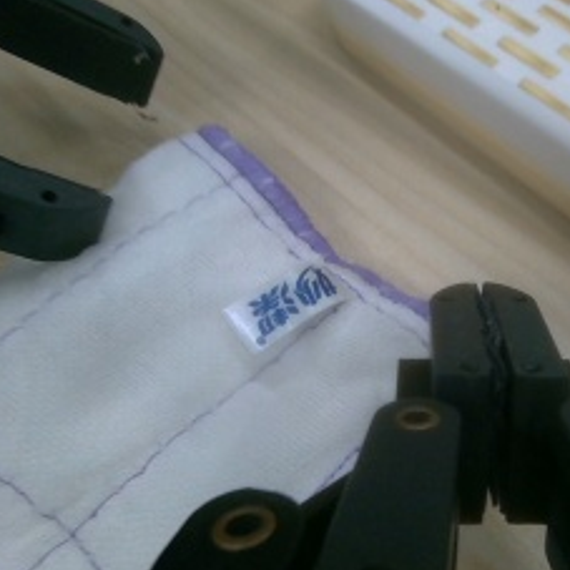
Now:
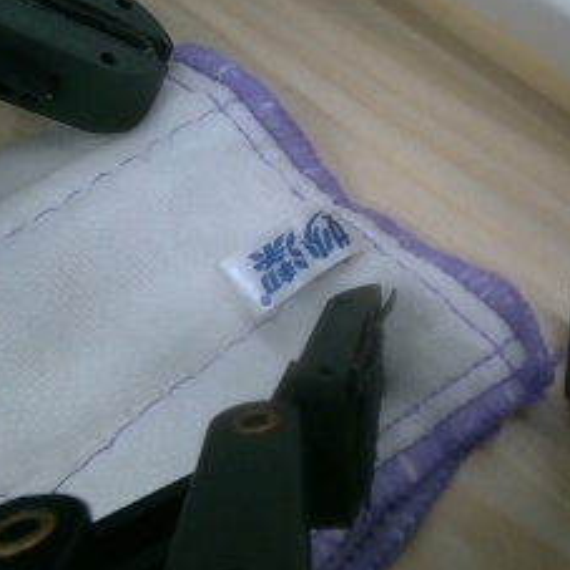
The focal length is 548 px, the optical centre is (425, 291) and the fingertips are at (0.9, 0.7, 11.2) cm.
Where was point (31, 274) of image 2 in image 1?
[72, 332]
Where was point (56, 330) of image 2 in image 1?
[96, 376]
